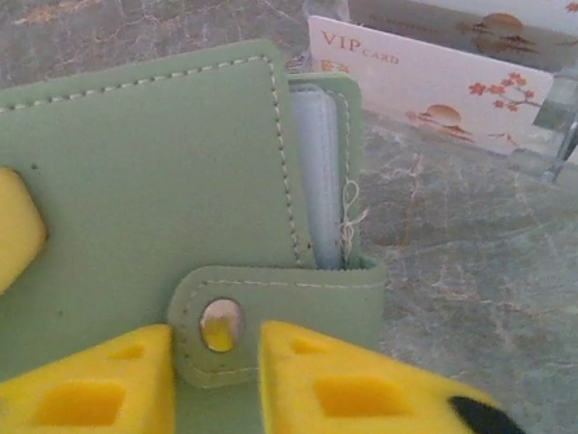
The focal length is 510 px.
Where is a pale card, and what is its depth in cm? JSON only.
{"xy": [479, 102], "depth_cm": 18.3}
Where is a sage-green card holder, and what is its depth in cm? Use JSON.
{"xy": [160, 169], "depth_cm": 9.1}
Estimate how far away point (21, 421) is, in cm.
6.1
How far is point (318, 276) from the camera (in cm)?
9.2
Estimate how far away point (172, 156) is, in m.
0.091
